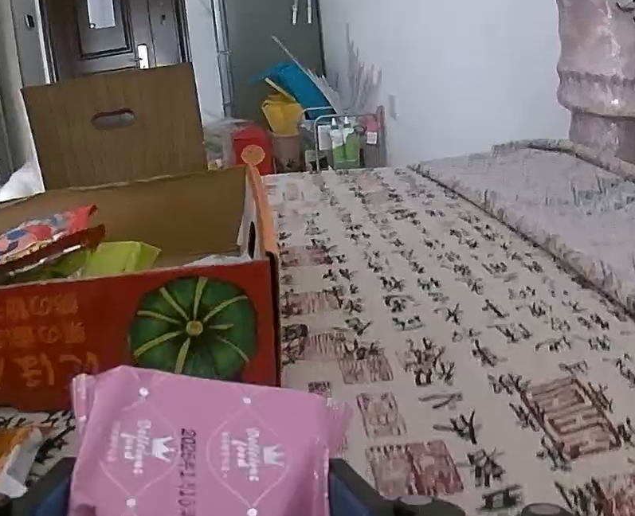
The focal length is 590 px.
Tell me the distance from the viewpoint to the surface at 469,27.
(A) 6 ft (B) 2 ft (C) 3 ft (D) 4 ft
D

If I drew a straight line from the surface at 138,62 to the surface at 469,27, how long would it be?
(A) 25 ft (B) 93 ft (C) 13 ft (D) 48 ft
C

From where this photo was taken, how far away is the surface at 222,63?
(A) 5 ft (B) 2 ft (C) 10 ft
C

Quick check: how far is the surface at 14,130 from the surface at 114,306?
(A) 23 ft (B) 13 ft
B

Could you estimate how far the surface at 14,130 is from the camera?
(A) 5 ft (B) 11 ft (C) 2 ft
B

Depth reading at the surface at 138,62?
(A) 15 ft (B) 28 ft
A

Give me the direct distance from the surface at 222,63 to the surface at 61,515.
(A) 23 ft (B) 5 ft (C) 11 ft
C

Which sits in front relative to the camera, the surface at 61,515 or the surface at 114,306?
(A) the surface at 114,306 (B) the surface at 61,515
B

